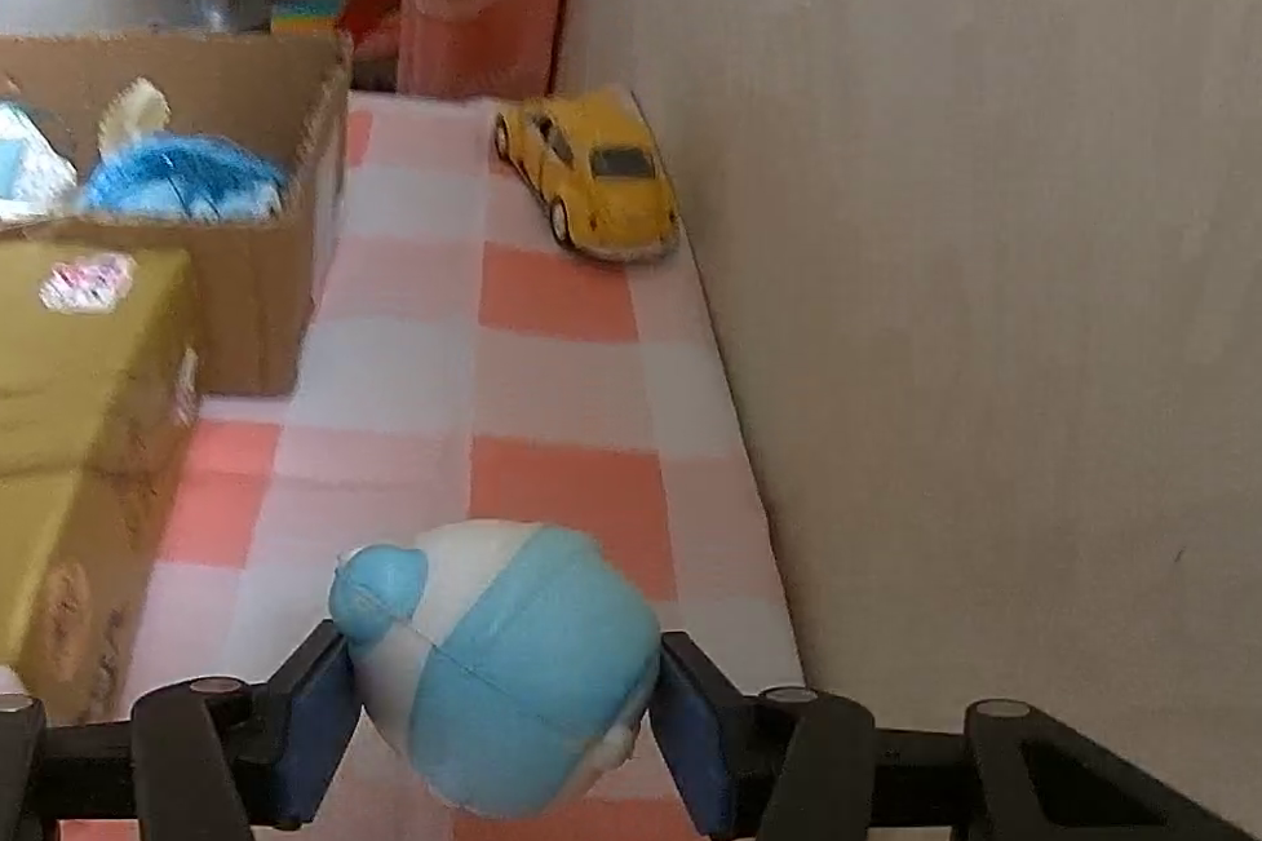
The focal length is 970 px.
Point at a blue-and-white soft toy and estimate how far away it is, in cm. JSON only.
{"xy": [508, 655], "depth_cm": 11.9}
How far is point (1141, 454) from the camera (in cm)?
12.3
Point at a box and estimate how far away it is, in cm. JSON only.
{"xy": [270, 96], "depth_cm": 34.7}
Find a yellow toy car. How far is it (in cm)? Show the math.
Position in the image: (587, 159)
Edge pixels: (537, 196), (656, 153)
Size in pixels = √((656 - 537)² + (196 - 153)²) = 127 px
Real size ≈ 5.1 cm
Depth = focal length × real size / size in pixels = 970 × 5.1 / 127 = 39.0 cm
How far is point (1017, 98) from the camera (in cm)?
15.9
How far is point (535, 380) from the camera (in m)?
0.305
